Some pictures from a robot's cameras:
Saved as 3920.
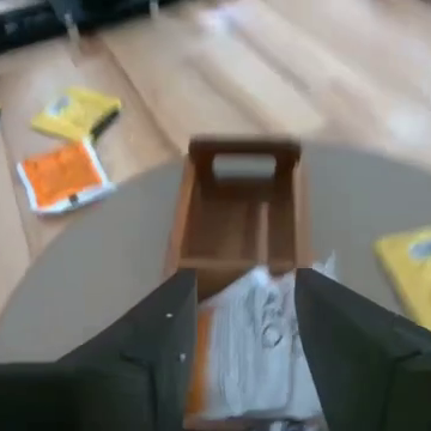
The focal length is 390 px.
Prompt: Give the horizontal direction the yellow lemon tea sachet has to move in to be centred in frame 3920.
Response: right

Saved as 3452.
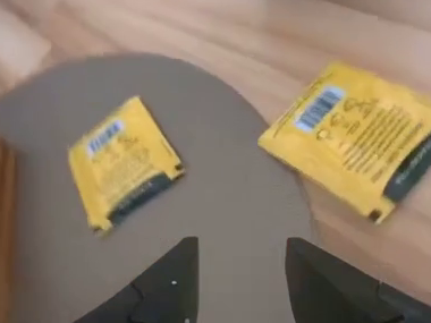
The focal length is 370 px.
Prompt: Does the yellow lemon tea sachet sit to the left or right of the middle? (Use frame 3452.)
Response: right

